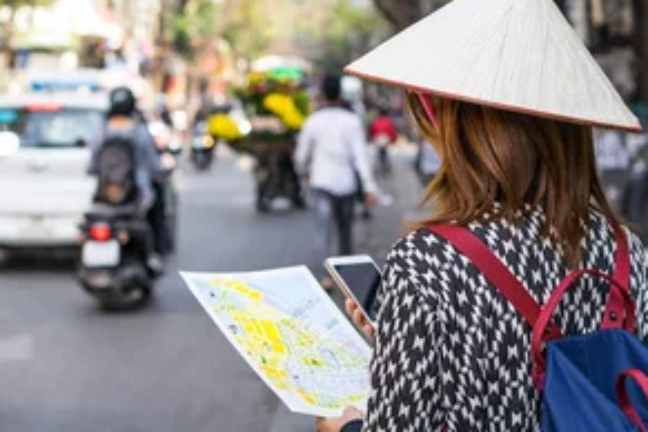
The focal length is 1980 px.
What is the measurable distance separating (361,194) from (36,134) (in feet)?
15.7

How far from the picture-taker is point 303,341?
10.0ft

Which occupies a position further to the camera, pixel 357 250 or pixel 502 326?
pixel 357 250

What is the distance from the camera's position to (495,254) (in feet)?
8.40

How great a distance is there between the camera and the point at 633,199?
19680 millimetres

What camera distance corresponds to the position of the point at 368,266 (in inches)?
131

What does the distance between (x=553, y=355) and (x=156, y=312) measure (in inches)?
491

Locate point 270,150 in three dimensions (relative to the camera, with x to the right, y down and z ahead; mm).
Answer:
(-768, -943, 28435)

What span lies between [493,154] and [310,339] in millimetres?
558

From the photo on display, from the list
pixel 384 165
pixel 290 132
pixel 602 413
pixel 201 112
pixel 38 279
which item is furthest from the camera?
pixel 201 112

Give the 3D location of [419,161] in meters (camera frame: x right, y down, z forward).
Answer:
(1.50, -0.86, 31.10)

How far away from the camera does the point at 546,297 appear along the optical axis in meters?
2.58

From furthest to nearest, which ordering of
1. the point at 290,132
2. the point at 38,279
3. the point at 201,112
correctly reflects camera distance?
the point at 201,112, the point at 290,132, the point at 38,279

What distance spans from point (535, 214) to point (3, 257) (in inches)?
679

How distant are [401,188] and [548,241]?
33515 mm

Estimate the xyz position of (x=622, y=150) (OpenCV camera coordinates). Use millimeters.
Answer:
(3087, -679, 20500)

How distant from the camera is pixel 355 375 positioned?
303 cm

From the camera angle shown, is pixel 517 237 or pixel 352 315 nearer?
pixel 517 237

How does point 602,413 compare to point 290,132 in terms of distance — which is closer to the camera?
point 602,413

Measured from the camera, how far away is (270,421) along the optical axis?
10047 mm

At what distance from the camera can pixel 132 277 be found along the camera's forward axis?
47.7 ft

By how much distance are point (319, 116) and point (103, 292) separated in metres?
2.08

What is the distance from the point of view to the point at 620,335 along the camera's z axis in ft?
8.34
